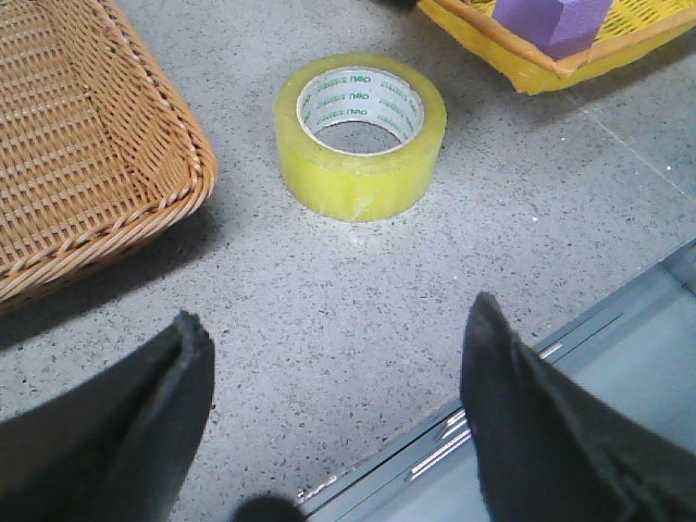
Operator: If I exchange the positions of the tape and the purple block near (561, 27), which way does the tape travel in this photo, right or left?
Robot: right
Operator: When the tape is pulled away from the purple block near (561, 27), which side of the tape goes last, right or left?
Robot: right
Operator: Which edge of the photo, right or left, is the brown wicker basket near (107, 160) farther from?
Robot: right
